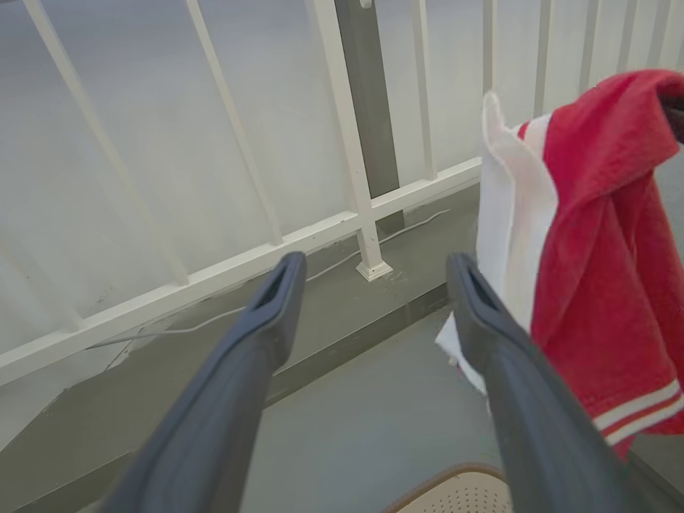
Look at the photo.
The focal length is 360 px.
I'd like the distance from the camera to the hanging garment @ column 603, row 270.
About 0.155 metres
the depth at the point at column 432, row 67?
About 0.992 metres
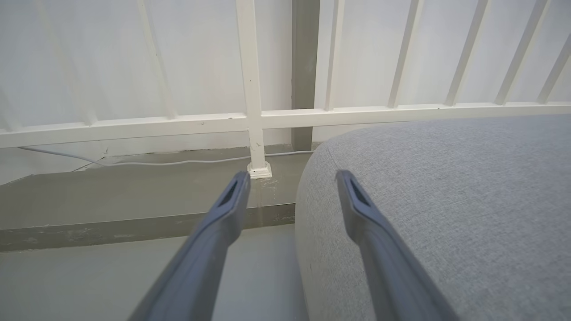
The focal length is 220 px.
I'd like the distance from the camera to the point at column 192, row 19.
About 0.650 metres
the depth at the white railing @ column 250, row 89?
About 0.531 metres
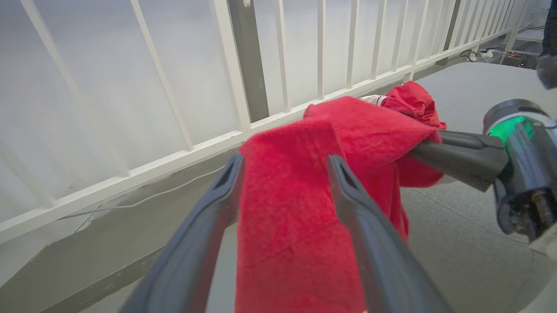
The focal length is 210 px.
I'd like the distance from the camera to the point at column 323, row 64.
About 0.885 metres
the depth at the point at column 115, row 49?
About 0.676 metres
